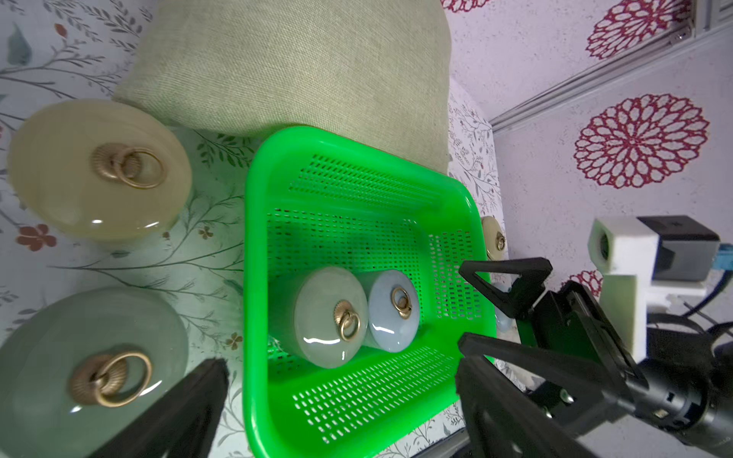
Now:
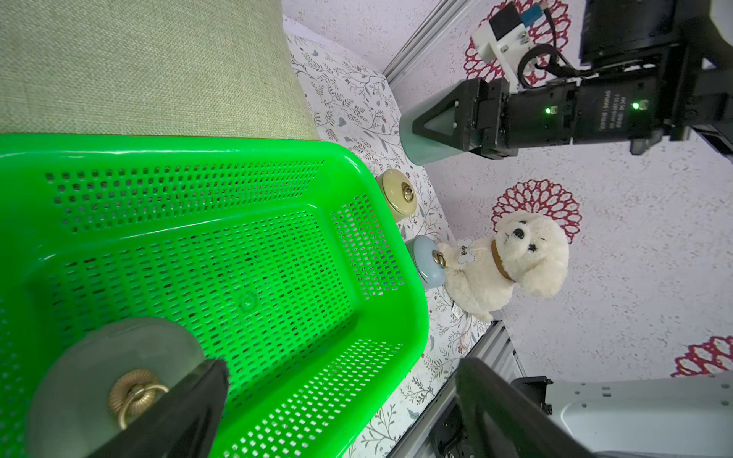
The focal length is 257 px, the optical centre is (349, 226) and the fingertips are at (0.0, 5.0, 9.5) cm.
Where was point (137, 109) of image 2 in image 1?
[368, 127]
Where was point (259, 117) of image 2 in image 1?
[423, 148]
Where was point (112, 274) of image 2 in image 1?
[295, 225]
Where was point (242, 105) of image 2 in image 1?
[418, 137]
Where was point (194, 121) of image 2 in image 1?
[389, 142]
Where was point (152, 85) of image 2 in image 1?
[381, 113]
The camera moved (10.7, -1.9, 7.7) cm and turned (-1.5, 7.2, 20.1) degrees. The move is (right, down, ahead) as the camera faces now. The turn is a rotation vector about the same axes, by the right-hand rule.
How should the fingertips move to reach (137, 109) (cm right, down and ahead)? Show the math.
Match in image 1: (368, 127)
Lens distortion: small
Corrected for the turn = (368, 127) rotated by (1.5, -7.2, -20.1) degrees = (299, 124)
Shift in x = 299 - 137 = 162 px
Pixels from centre = 299 - 349 = -50 px
Depth = (focal length * move right - pixels from centre * move ahead) / shift = (257 * 10.7 - (-50) * 7.7) / 162 = (2749.9 - (-385)) / 162 = 3134.9 / 162 = 19.4 cm
Right of the camera ~ -16.0 cm
Down from the camera ~ -8.3 cm
From the fingertips = (right, down, depth) - fingertips = (-16.0, -8.3, 19.4) - (0.0, 5.0, 9.5) = (-16.0, -13.3, 9.9) cm
Would the fingertips close on that exact spot? no
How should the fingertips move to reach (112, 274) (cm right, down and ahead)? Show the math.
Match in image 1: (295, 225)
Lens distortion: small
Corrected for the turn = (295, 225) rotated by (1.5, -7.2, -20.1) degrees = (263, 243)
Shift in x = 263 - 112 = 151 px
Pixels from centre = 263 - 349 = -86 px
Depth = (focal length * move right - pixels from centre * move ahead) / shift = (257 * 10.7 - (-86) * 7.7) / 151 = (2749.9 - (-662.2)) / 151 = 3412.1 / 151 = 22.6 cm
Right of the camera ~ -20.9 cm
Down from the camera ~ 3.9 cm
From the fingertips = (right, down, depth) - fingertips = (-20.9, 3.9, 22.6) - (0.0, 5.0, 9.5) = (-20.9, -1.1, 13.1) cm
Would the fingertips close on that exact spot? no
